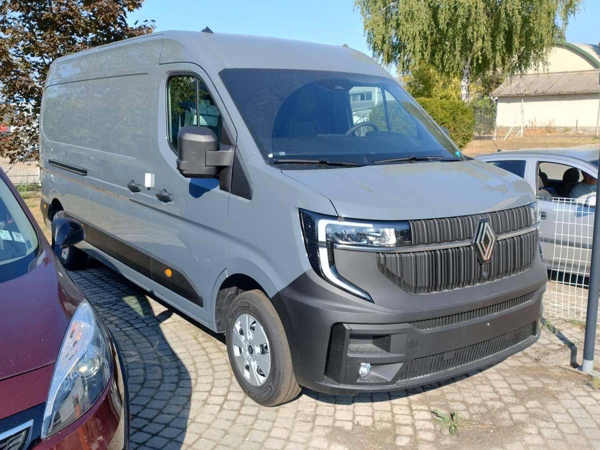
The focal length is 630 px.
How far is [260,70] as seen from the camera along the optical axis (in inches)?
176

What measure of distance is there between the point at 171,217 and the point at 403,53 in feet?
86.6

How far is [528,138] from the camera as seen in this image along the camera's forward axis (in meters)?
36.8

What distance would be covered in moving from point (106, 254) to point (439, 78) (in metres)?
30.3

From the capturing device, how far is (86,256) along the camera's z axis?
7496mm

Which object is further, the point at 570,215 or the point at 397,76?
the point at 397,76

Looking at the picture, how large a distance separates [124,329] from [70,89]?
10.1 feet

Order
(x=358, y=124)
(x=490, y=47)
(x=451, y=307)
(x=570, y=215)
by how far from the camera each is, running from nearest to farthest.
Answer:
(x=451, y=307) → (x=358, y=124) → (x=570, y=215) → (x=490, y=47)

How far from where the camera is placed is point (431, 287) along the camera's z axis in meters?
3.56

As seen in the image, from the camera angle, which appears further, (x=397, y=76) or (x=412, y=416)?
(x=397, y=76)

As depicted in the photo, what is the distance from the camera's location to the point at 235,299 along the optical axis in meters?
4.11

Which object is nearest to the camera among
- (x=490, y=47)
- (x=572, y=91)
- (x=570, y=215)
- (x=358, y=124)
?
(x=358, y=124)

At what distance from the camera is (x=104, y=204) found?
5.99m

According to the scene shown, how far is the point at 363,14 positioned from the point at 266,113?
2749 centimetres

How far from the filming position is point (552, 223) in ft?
22.3

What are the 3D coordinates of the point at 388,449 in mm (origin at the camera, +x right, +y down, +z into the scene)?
(512, 1295, 3623)

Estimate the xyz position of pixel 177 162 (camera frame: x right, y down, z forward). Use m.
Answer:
(-0.82, -0.42, 4.15)

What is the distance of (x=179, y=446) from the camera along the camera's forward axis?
11.8ft

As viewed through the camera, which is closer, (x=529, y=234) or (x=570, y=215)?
(x=529, y=234)

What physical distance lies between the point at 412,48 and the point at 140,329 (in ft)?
83.7

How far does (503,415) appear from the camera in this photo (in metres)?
4.07

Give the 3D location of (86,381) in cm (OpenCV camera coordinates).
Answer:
(-89, 66, 259)

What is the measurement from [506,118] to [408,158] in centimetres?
4659
